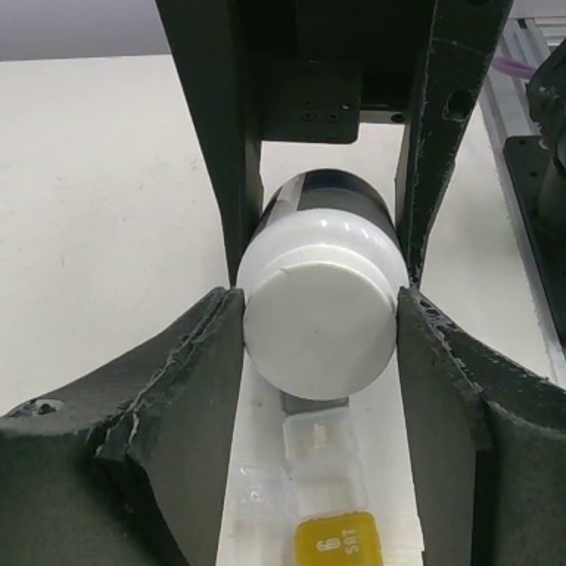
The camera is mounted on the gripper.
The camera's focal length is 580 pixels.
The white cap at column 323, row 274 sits 12 mm from the gripper's fingertips.
